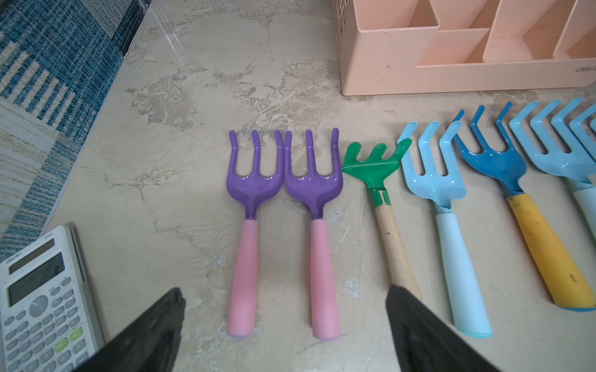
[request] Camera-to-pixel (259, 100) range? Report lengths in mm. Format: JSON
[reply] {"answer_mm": 319}
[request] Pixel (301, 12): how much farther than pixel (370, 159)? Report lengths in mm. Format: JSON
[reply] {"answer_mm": 139}
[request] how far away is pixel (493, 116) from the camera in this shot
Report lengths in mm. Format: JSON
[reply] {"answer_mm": 276}
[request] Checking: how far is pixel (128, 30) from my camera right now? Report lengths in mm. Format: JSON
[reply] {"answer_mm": 464}
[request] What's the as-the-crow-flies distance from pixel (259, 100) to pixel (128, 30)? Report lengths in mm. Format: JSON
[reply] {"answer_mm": 401}
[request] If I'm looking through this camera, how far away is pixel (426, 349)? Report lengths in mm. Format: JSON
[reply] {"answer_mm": 73}
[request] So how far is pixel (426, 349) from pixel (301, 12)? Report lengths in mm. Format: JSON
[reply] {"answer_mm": 475}
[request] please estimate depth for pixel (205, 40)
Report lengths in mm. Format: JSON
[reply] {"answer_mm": 384}
